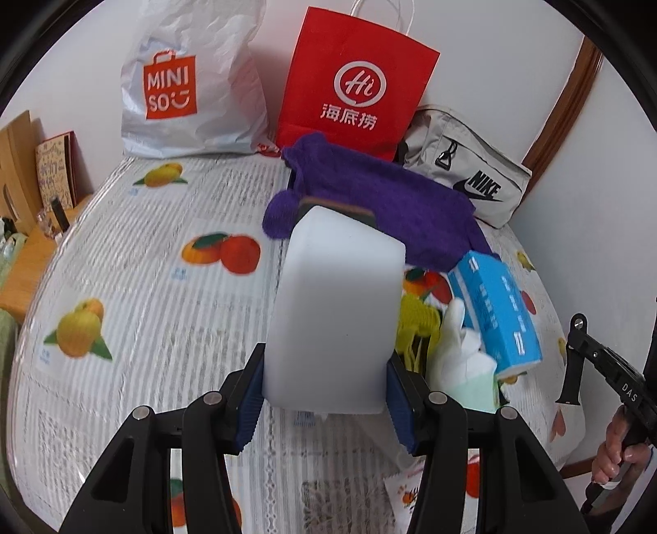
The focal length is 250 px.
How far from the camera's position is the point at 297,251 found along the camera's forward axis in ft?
0.307

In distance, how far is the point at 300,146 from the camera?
1.159 ft

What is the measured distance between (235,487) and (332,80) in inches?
19.82

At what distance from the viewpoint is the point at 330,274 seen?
95 millimetres

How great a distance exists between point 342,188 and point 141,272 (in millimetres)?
289

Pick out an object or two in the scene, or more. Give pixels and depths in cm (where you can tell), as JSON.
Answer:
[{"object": "tissue pack", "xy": [495, 312], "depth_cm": 23.2}, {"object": "grey Nike bag", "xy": [464, 177], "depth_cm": 41.3}, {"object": "white Miniso bag", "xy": [189, 82]}, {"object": "red paper bag", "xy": [353, 90], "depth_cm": 31.7}, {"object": "towel", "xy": [394, 201], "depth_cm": 38.6}, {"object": "glove", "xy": [456, 349], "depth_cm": 17.5}]

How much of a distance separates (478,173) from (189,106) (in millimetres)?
520

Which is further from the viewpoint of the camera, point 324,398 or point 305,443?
point 305,443

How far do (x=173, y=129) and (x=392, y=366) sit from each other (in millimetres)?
385

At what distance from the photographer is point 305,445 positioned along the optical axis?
16.3cm

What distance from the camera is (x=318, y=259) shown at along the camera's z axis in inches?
3.69

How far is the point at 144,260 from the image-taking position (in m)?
0.210

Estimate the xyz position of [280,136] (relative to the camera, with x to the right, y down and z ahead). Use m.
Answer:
(-0.078, -0.262, 0.386)

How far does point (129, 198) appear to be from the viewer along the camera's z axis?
247 millimetres

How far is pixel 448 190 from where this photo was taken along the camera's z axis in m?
0.431

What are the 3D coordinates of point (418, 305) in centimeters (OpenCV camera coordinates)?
(6.7, 1.5, 17.3)

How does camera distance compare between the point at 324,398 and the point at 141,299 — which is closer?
the point at 324,398

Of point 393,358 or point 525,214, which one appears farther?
point 525,214
